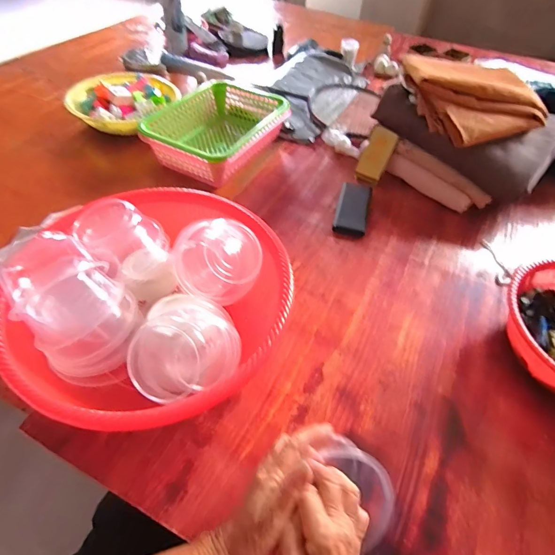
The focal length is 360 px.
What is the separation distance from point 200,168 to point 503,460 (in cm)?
68.4

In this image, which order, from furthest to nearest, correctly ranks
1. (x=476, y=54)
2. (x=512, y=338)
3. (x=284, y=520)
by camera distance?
(x=476, y=54)
(x=512, y=338)
(x=284, y=520)

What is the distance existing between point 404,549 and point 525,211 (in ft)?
2.433

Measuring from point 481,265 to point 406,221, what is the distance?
6.21 inches

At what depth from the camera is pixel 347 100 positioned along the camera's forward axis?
1028mm

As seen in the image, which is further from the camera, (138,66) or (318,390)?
(138,66)

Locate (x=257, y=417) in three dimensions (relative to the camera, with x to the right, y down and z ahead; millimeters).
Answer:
(-26, 181, 470)

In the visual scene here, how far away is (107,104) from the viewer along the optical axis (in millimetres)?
857

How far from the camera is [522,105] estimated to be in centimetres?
67.4

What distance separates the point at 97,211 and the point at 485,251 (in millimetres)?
666

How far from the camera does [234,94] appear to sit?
900mm

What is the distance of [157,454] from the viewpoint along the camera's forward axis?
0.436m

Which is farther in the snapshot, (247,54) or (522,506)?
(247,54)

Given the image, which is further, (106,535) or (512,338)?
(512,338)

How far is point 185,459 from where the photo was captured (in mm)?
433

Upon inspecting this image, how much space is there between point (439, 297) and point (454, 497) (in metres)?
0.298

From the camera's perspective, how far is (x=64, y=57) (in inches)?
44.10

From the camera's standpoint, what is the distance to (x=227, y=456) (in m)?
0.437

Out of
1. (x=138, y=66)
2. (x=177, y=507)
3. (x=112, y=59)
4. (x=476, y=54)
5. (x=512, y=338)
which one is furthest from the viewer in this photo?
(x=476, y=54)

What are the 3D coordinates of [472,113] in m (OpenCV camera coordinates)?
(0.359, -0.301, 0.668)

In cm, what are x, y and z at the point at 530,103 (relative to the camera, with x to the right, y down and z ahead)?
(47.9, -32.9, 68.8)

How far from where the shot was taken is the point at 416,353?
54.1 centimetres

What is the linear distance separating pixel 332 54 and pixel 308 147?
491 mm
